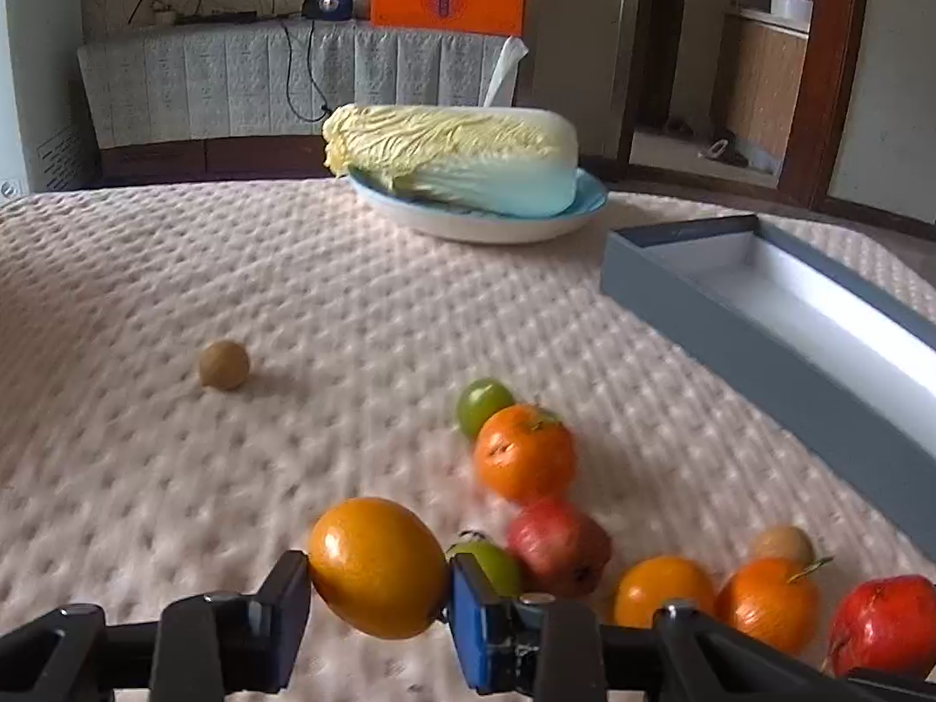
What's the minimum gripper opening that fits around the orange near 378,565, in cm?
3.4 cm

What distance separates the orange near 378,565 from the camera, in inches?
5.4 in

